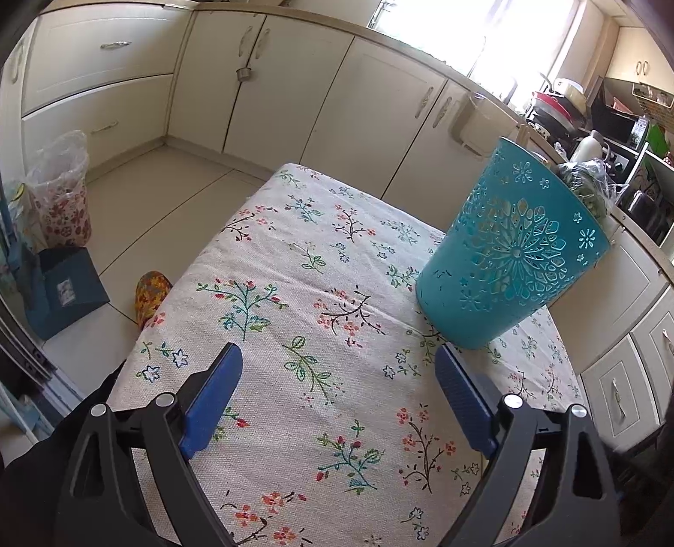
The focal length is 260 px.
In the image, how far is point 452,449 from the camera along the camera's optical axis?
135 mm

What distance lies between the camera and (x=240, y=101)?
2.799 feet

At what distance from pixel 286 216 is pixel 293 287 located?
0.08 meters

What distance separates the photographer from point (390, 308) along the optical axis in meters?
0.21

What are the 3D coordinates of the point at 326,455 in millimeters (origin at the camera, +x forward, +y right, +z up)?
(110, -5, -91)

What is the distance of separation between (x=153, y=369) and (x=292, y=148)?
1.03 metres

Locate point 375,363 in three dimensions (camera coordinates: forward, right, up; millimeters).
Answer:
(164, 25, -58)

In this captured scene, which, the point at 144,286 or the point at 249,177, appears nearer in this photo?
the point at 144,286

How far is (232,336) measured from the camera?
136mm

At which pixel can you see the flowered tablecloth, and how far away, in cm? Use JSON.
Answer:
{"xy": [296, 274], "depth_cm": 19.0}

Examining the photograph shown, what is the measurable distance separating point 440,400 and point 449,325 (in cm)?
6.6

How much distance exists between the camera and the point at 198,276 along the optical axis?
0.499 ft

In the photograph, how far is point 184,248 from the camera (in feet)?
2.27

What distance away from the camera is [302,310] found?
0.17 meters

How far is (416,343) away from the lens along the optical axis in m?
0.19

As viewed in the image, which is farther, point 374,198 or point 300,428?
point 374,198

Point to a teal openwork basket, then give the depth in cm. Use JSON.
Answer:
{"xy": [510, 261], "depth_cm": 15.2}

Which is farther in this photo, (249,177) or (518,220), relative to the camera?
(249,177)

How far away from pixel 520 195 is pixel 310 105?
940 millimetres

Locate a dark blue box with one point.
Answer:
(64, 291)

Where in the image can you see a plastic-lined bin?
(60,189)
